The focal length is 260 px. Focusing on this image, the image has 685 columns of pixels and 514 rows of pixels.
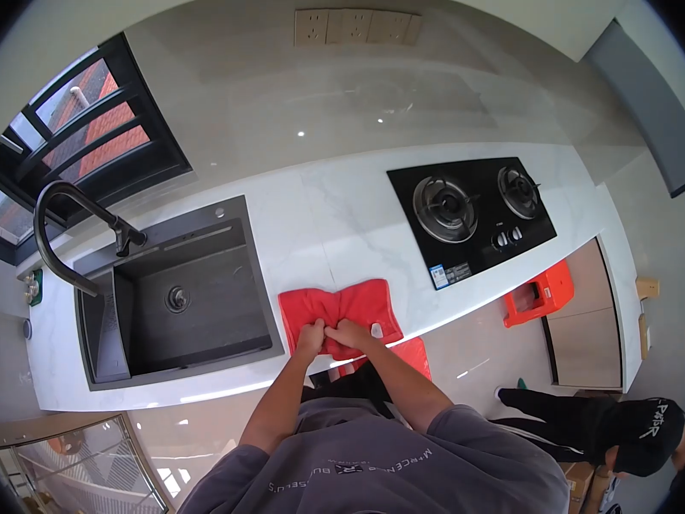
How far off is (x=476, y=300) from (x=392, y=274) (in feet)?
0.96

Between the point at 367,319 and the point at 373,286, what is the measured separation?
0.10m

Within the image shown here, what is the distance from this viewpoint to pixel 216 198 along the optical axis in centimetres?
73.7

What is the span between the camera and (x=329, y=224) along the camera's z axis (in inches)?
29.16

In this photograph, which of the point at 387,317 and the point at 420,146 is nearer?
the point at 387,317

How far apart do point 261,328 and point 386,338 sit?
43.5cm

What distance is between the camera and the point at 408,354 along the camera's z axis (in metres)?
0.99

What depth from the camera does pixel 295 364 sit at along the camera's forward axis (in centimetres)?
50.7

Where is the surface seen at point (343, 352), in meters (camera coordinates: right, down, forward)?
(0.002, 0.233, 0.613)

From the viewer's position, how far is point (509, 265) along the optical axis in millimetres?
770

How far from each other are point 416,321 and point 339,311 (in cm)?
22.5

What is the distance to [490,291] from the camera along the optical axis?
29.79 inches

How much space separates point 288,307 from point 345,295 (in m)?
0.15

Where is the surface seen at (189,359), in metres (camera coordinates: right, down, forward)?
(-0.570, 0.381, 0.802)

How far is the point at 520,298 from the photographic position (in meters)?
1.60

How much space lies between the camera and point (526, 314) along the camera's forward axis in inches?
60.32

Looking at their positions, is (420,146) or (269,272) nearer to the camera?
(269,272)

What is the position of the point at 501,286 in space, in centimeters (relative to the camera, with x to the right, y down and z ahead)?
(53.6, 9.8, 76.7)

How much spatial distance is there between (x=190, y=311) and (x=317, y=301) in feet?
1.81

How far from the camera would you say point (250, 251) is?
70.5 cm
